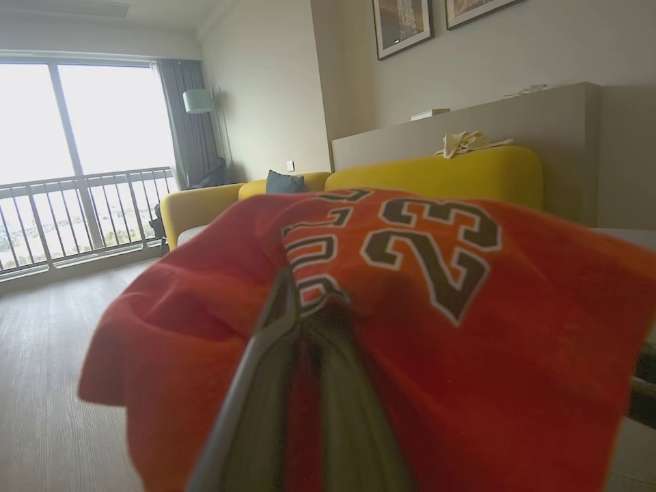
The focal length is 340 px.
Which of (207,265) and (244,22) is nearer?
(207,265)

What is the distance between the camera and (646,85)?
1.20 m

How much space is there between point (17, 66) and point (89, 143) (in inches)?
29.51

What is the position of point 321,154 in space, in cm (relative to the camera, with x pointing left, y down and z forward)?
(4.6, -61.0, 222.0)

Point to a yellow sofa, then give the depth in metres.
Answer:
(438,171), 1.411 metres

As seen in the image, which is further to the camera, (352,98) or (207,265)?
(352,98)

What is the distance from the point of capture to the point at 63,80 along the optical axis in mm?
2622

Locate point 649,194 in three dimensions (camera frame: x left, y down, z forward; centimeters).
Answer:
(-123.6, -19.8, 128.2)

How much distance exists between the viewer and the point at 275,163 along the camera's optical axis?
2624mm

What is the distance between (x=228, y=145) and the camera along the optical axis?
312.5 centimetres

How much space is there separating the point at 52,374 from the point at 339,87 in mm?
2147

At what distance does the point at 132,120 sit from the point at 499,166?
315.8cm

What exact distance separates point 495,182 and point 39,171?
3.33 metres

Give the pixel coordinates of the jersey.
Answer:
[458,356]

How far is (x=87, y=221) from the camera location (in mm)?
2881

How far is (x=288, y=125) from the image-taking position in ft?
7.87

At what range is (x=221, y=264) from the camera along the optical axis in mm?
113

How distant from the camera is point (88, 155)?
9.262 feet
